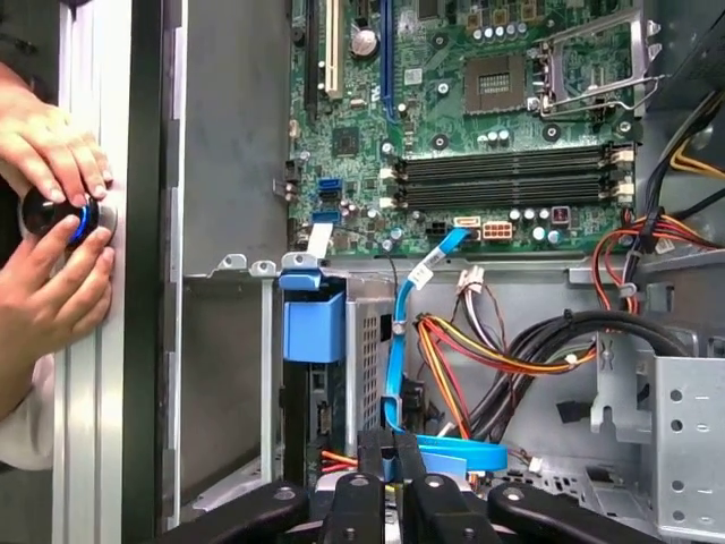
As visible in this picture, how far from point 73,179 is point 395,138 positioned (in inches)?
11.37

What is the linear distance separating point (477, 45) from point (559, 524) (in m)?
0.312

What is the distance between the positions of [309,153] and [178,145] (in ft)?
0.507

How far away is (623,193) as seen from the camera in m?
0.269

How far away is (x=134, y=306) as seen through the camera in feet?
0.668

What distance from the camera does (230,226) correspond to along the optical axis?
0.946 feet

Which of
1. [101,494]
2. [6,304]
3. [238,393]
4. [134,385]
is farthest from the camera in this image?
[101,494]

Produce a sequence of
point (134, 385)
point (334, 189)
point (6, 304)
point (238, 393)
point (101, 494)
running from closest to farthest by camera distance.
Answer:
point (134, 385) < point (238, 393) < point (334, 189) < point (6, 304) < point (101, 494)

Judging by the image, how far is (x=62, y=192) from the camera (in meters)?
0.392

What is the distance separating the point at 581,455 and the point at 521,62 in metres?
0.270

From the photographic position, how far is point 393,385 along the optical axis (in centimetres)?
25.8

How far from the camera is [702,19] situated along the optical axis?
21.0 cm

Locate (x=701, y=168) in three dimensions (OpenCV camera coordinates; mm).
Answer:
(178, -58, 233)

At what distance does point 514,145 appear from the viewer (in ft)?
1.003

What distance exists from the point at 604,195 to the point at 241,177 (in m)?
0.236

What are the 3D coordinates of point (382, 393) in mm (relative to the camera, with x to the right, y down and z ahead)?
(11, 65, 252)

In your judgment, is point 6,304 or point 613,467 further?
point 6,304

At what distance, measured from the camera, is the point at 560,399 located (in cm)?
30.7

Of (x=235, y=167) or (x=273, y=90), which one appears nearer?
(x=235, y=167)

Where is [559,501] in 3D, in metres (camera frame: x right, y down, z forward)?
(0.045, 0.051, 0.101)

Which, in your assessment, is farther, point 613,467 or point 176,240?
point 613,467

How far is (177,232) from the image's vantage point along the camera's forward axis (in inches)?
8.09

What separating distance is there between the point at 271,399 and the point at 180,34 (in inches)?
6.88
